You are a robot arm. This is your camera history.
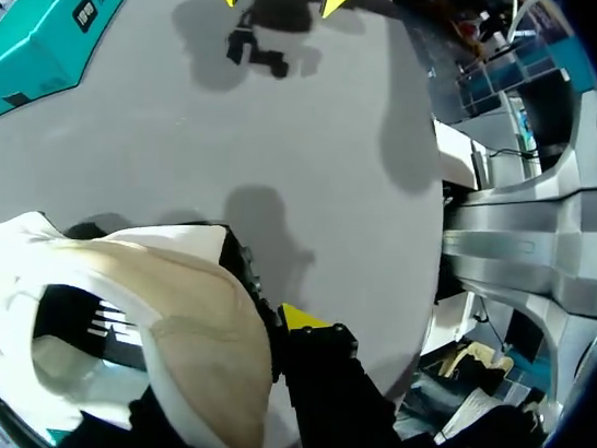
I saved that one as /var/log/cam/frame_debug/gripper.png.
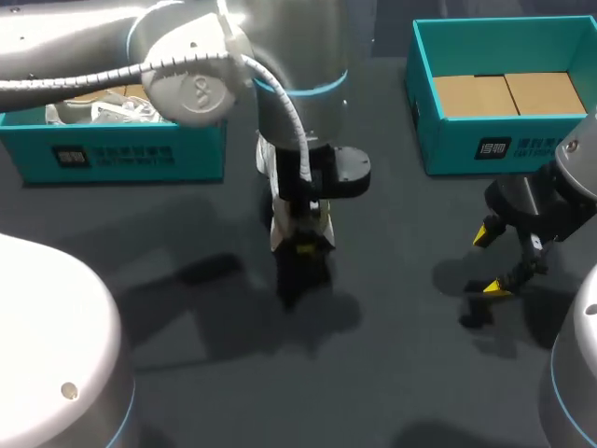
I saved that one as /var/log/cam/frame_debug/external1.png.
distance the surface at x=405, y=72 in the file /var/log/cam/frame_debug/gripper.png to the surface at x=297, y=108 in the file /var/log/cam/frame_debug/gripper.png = 26.1 cm
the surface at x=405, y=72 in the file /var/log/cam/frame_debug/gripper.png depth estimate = 34.0 cm
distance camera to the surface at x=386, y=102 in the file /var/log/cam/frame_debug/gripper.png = 32.1 cm
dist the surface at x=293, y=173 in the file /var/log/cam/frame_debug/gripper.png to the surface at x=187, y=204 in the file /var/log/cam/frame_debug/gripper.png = 13.1 cm
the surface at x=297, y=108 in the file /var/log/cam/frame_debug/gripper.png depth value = 27.7 cm
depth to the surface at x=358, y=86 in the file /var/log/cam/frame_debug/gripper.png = 30.5 cm
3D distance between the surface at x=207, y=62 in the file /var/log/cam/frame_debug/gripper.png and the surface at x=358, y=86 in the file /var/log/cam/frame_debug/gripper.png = 22.5 cm
